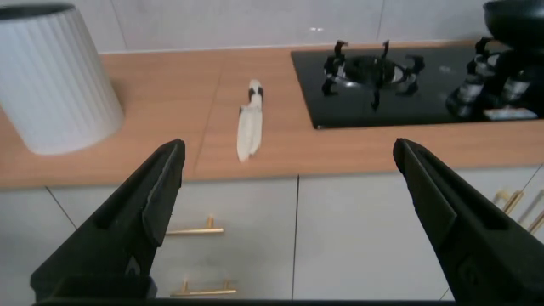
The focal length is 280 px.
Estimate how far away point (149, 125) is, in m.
0.498
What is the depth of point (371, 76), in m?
0.615
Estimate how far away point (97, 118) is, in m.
0.444
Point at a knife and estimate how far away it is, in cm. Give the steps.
Position in the image: (249, 128)
Opposite edges: (239, 120), (262, 121)
Apparent size = √((262 − 239)² + (121 − 120)²) = 23 px
Physical size ≈ 4.1 cm
Depth = focal length × physical size ÷ apparent size = 280 × 4.1 ÷ 23 = 49.9 cm
